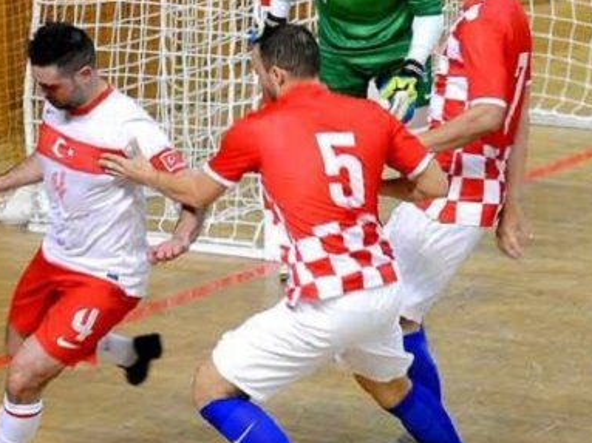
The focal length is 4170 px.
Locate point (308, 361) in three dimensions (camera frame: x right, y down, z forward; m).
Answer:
(0.04, 0.42, 12.60)

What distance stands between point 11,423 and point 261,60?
1.72m

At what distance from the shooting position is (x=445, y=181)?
41.9 ft

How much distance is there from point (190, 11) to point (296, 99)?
965 cm

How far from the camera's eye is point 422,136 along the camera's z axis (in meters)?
13.5

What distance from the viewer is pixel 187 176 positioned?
12683 mm

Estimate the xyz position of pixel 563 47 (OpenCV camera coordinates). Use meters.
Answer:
(1.78, -1.16, 27.79)

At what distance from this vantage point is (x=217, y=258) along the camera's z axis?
64.9 feet

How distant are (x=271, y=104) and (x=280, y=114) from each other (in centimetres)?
17

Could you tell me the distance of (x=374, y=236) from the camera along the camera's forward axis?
12583mm

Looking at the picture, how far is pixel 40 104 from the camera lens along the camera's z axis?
836 inches

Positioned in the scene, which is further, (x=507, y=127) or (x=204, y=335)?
(x=204, y=335)

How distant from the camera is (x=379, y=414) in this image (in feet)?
51.1

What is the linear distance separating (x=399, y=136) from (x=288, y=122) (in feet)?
1.11

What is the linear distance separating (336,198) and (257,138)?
1.00 ft

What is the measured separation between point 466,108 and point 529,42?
0.37 meters

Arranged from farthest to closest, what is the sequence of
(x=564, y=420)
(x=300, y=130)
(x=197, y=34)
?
(x=197, y=34) → (x=564, y=420) → (x=300, y=130)

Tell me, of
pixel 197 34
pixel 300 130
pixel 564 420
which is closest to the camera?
pixel 300 130

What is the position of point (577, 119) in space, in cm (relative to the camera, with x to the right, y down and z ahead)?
(165, -60, 2454)

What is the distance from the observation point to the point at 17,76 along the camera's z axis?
2435 cm

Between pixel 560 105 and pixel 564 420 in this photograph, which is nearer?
pixel 564 420

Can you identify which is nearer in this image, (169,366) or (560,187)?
(169,366)

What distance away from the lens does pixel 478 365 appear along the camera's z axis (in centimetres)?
1661
